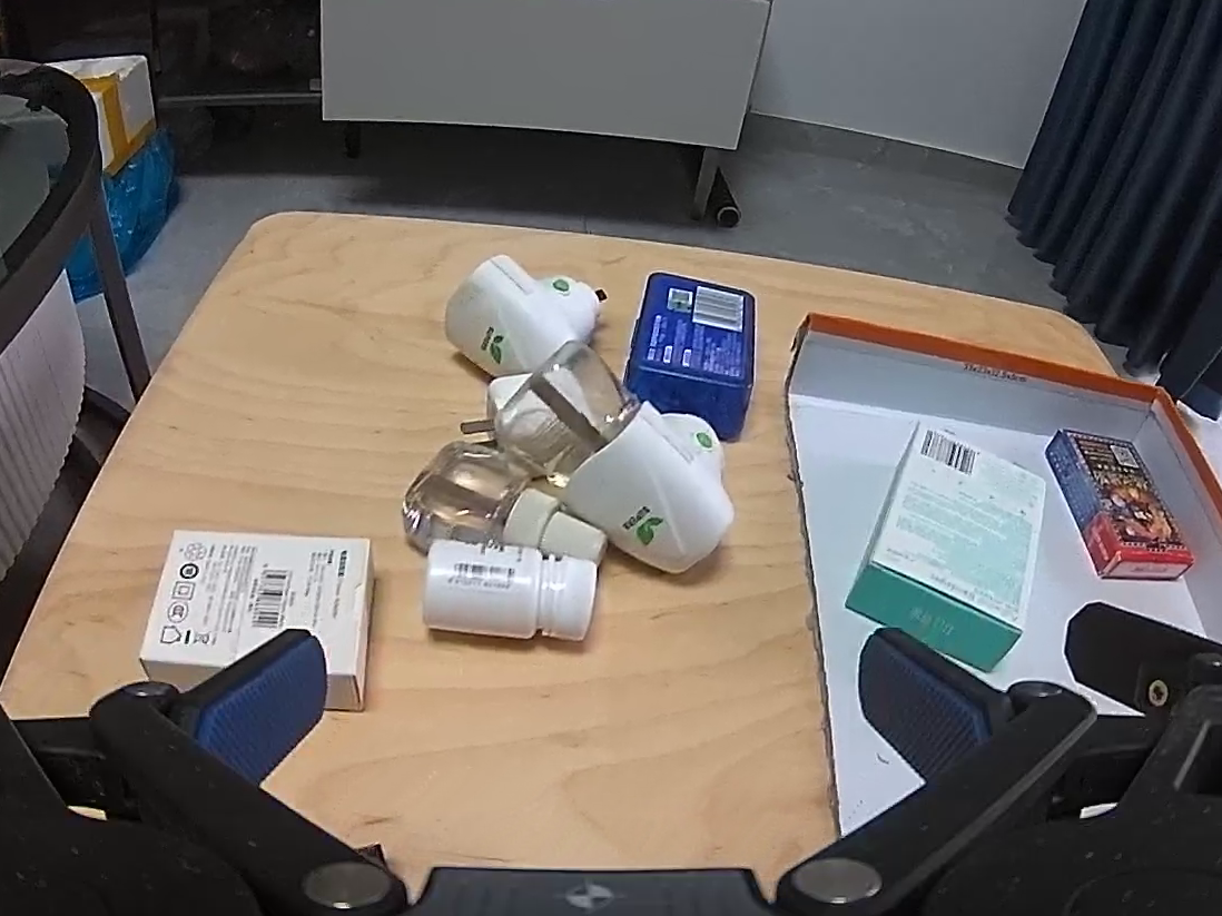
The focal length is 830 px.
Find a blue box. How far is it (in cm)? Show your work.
Location: (691, 351)
Edge pixels: (630, 342), (753, 369)
Span in the image = sqrt((753 - 630)^2 + (369 - 342)^2) = 126 px
True span ≈ 5.8 cm
Distance = focal length * true span / span in the image = 830 * 5.8 / 126 = 38.2 cm
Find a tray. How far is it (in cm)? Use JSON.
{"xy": [1191, 462], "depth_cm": 36.0}
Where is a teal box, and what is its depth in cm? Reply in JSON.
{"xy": [951, 551], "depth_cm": 30.6}
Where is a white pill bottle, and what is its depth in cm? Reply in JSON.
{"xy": [511, 592], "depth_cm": 27.6}
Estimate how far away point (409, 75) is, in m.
1.024
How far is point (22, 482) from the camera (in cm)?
44.3
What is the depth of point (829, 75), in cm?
149.6
